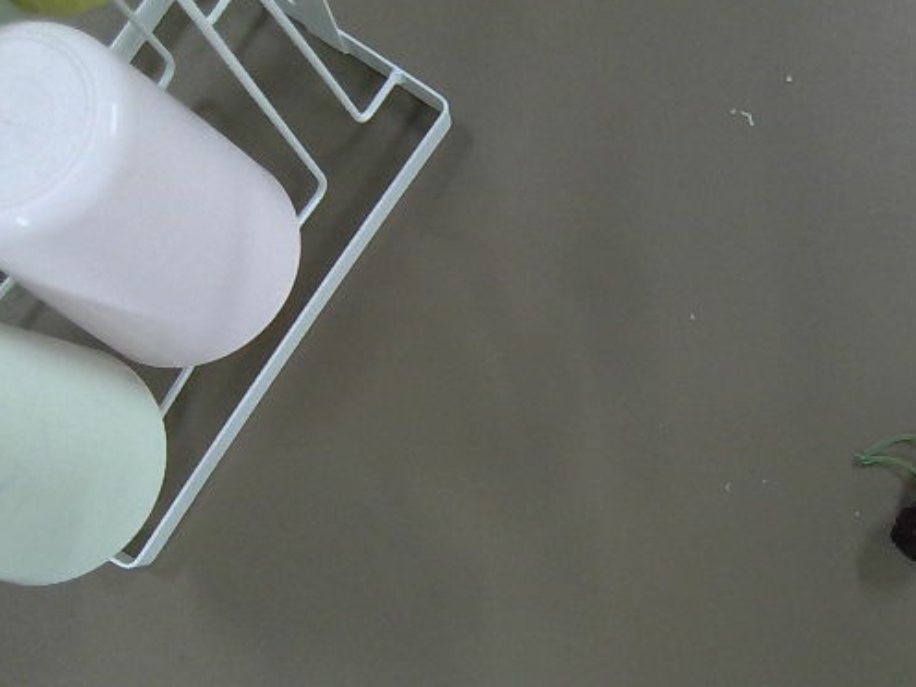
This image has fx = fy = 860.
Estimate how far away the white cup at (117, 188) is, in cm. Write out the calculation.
Physical size ≈ 6.2 cm
Edges: (39, 297), (178, 104)
Apparent size = √((178 − 39)² + (297 − 104)²) = 238 px
Distance from the camera = focal length × physical size / apparent size = 860 × 6.2 / 238 = 22.4 cm
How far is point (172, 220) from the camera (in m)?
0.220
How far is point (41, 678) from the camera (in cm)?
34.1
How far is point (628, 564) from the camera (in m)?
0.356
